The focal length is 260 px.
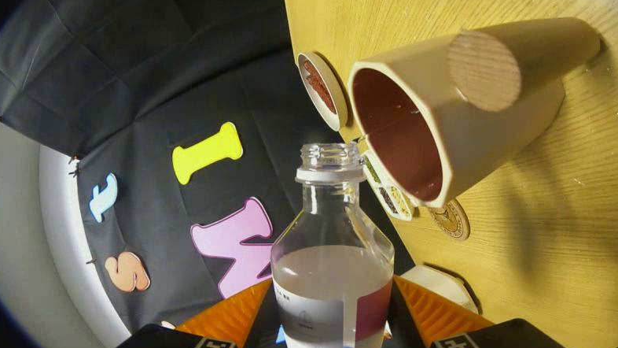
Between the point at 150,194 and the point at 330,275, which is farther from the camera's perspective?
the point at 150,194

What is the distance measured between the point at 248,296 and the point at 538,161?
0.727 ft

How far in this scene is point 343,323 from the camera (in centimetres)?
9.8

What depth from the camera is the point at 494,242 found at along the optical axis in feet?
0.798

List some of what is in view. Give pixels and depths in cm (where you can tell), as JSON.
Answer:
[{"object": "cup", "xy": [455, 116], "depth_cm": 7.4}, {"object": "coaster", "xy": [324, 89]}]

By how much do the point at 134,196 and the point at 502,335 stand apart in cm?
119.1

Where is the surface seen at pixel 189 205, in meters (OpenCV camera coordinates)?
(-0.435, 0.129, 0.853)

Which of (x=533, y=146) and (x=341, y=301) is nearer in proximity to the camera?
(x=341, y=301)

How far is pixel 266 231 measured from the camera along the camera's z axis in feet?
2.548

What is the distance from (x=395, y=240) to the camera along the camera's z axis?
699mm

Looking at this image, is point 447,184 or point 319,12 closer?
point 447,184

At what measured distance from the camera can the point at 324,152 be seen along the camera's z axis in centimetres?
10.9

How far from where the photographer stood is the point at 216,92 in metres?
0.985

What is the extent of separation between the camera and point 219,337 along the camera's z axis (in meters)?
0.079

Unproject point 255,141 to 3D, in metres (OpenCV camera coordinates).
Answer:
(-0.189, -0.129, 0.877)

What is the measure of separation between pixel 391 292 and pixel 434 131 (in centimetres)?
9.6

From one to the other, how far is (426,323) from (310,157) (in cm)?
9.7

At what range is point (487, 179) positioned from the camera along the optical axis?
0.701 ft
